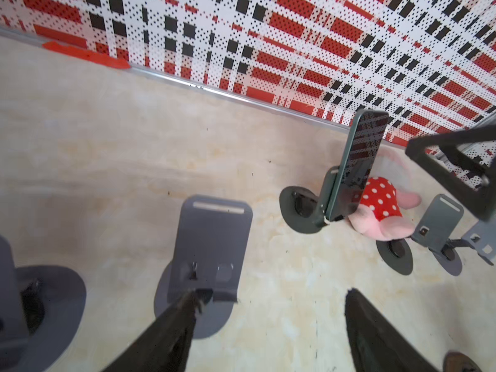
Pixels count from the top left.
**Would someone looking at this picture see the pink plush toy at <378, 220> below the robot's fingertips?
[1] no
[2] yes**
[1]

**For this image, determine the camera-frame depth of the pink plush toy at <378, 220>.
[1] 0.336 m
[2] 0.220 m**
[1]

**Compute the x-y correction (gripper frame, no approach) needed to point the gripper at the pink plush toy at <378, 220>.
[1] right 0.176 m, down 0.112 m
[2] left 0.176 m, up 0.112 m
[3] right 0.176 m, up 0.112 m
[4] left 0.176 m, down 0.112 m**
[1]

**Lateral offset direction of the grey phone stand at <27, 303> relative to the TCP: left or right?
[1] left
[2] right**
[1]

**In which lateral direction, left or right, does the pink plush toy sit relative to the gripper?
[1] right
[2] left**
[1]

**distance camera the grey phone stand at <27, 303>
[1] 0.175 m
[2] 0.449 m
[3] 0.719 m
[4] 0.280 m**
[1]

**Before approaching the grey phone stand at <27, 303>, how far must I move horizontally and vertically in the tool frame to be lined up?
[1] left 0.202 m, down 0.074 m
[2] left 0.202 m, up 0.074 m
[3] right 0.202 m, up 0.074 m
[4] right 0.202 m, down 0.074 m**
[1]

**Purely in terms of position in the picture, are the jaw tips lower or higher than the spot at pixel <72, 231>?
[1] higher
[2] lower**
[2]

